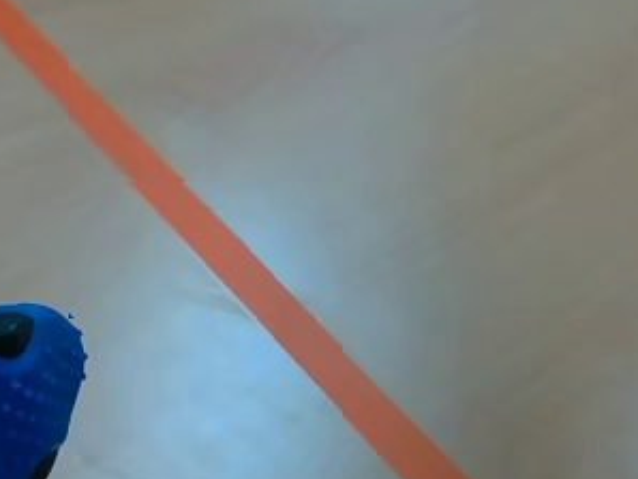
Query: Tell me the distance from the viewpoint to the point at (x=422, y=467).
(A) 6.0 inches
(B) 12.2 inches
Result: (B)
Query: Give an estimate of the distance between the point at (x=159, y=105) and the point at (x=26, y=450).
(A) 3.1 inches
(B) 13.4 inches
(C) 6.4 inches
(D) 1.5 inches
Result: (B)
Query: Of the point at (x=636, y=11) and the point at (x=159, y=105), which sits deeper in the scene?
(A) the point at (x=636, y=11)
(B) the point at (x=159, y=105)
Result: (A)
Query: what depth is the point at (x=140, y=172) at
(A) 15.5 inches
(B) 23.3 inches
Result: (A)
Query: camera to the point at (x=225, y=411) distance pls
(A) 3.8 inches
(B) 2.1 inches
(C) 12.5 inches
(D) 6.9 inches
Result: (C)
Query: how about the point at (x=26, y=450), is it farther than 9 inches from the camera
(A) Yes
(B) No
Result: (B)
